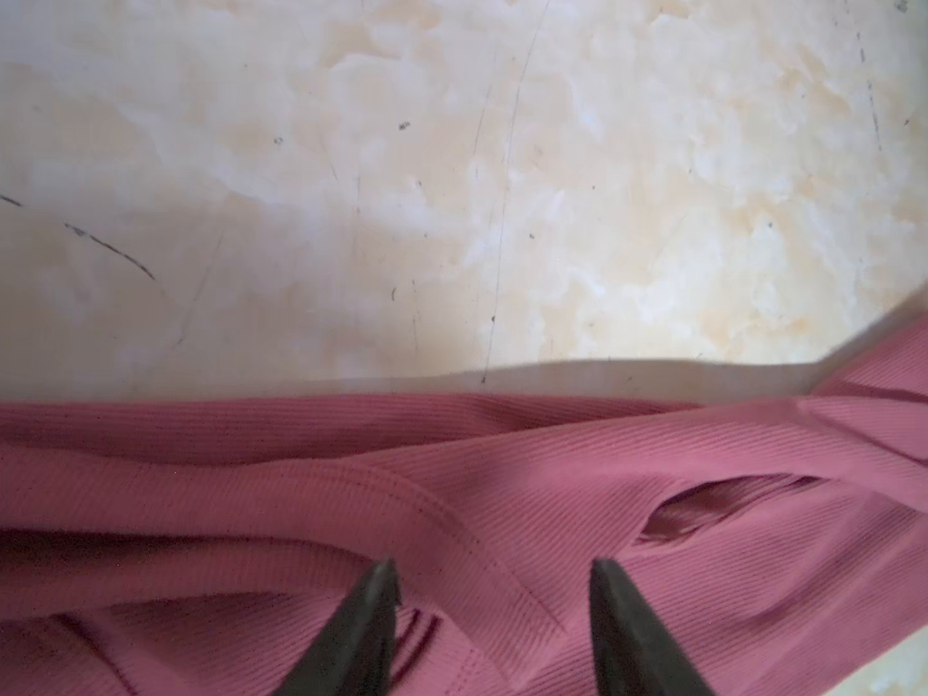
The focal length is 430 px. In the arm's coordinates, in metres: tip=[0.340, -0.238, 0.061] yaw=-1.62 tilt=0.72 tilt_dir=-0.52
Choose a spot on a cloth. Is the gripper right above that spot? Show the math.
Cloth: pixel (117, 559)
Where the gripper would land: (456, 560)
Error right in the picture ≈ -0.078 m
Error up in the picture ≈ 0.003 m
Picture right, in the arm's axes = (cos(yaw), sin(yaw)) = (cos(-1.62), sin(-1.62)) = (-0.049, -0.999)
Picture up, in the arm's axes = (-sin(yaw), cos(yaw)) = (0.999, -0.049)
Move = error right · picture right + error up · picture up = -0.078 · (-0.049, -0.999) + 0.003 · (0.999, -0.049) = (0.007, 0.078) m
Goal = tip + move = (0.340, -0.238) + (0.007, 0.078) = (0.347, -0.160) m
Length of the move = √(0.007² + 0.078²) = 0.078 m
Lined up (within 0.02 m)? 0.078 ≥ 0.02, so no
